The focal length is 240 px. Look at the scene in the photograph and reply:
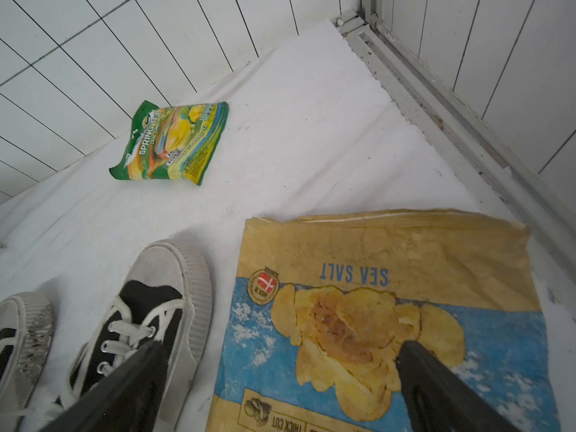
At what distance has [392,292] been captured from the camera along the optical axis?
0.181m

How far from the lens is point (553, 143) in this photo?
8.42 inches

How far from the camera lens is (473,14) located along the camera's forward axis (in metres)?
0.249

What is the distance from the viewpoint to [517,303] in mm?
146

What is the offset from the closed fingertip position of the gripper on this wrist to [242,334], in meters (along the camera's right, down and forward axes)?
(-0.037, 0.043, 0.108)

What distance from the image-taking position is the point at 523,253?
0.138m

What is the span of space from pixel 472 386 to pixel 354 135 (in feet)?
0.734

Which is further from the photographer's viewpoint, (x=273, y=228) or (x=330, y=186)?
(x=330, y=186)

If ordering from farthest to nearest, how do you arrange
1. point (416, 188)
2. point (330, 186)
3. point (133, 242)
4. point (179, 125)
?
point (179, 125), point (133, 242), point (330, 186), point (416, 188)

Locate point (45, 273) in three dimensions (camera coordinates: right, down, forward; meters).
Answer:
(-0.351, 0.077, 0.341)

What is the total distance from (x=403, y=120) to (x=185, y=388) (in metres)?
0.318

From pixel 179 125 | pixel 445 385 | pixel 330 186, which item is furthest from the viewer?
pixel 179 125

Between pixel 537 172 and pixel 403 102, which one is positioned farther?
pixel 403 102

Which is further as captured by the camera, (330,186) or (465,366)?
(330,186)

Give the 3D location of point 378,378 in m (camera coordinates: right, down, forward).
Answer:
(0.059, 0.099, 0.158)

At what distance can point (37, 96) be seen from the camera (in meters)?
0.397

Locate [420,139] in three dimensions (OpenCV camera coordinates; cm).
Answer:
(13.4, -7.2, 24.7)

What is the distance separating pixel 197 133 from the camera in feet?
1.102

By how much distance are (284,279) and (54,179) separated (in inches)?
20.84

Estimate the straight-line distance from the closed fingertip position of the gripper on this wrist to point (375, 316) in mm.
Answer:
105

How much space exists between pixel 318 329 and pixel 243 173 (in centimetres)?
19.5

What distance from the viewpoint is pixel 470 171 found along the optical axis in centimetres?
22.9

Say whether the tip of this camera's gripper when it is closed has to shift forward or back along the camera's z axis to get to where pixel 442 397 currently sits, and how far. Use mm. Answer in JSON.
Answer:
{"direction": "back", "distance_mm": 22}

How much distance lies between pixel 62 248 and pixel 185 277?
0.279m

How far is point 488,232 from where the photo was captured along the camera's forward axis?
0.496ft

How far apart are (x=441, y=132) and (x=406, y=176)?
0.071m

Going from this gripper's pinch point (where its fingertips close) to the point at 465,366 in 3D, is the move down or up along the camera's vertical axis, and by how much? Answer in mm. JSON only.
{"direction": "down", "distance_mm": 33}
